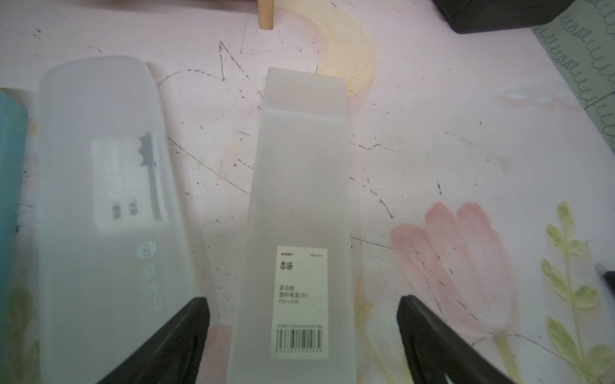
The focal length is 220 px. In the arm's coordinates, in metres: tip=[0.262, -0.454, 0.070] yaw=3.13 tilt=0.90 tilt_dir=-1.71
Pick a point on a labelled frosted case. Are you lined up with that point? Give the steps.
Labelled frosted case: pixel (293, 332)
Spot straight below the gripper: (292, 302)
Gap right in the picture ≈ 0.001 m
Gap up in the picture ≈ -0.015 m
Picture right, in the arm's axes = (cos(yaw), sin(yaw)) = (cos(3.13), sin(3.13)) = (-1.000, 0.012)
Picture up, in the arm's axes = (-sin(yaw), cos(yaw)) = (-0.012, -1.000)
Move = gap right × picture right + gap up × picture up = 0.001 × (-1.000, 0.012) + (-0.015) × (-0.012, -1.000) = (-0.001, 0.015) m
Target = tip + move = (0.262, -0.454) + (-0.001, 0.015) = (0.261, -0.439) m
Distance to move = √((-0.001)² + 0.015²) = 0.015 m
Lined up (within 0.02 m)? 0.015 < 0.02, so yes
